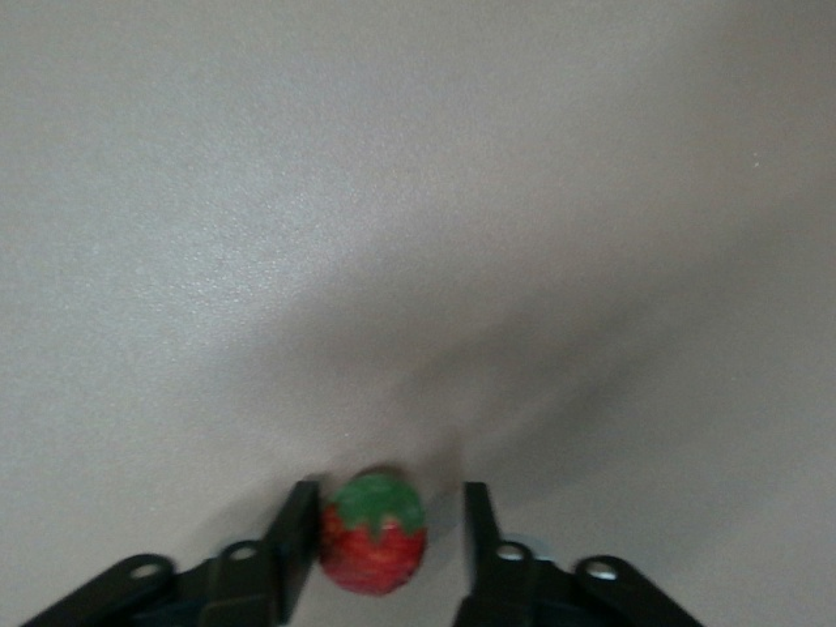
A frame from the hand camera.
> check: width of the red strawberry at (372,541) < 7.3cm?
Yes
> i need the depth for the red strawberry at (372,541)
13.9cm
